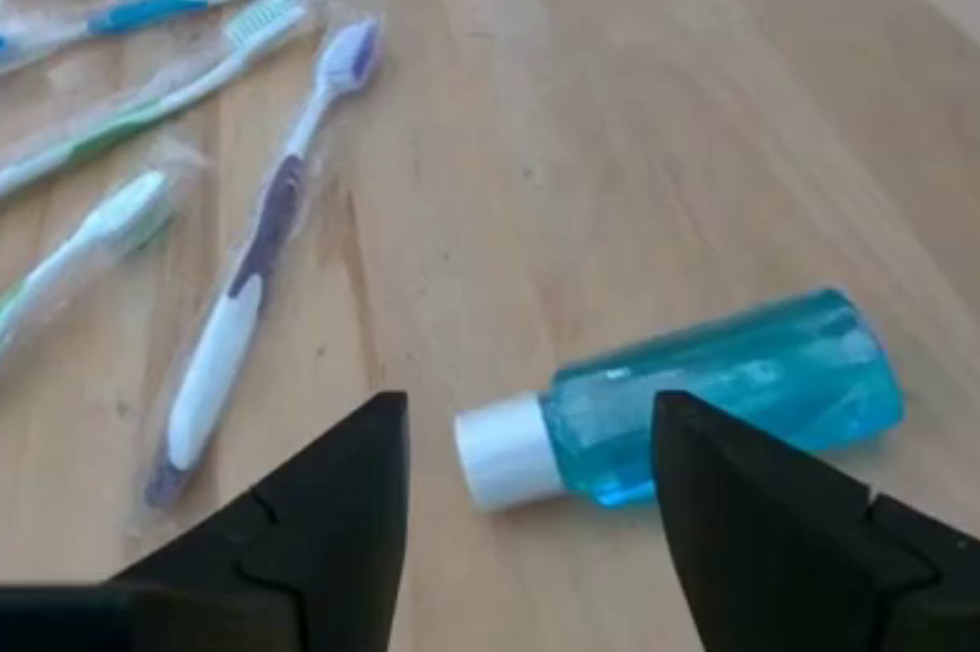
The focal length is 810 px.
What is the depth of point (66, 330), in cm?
25.9
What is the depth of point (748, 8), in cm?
26.3
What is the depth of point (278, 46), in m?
0.318
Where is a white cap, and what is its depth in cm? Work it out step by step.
Location: (501, 430)
Endpoints: (491, 406), (521, 504)
Size in pixels = √((521 − 491)² + (504 − 406)²) = 102 px
Real size ≈ 2.2 cm
Distance from the camera = focal length × real size ÷ size in pixels = 810 × 2.2 ÷ 102 = 17.5 cm
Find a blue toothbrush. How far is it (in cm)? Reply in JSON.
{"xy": [6, 51], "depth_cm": 37.1}
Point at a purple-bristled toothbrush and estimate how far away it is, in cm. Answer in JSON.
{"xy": [343, 66], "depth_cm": 28.6}
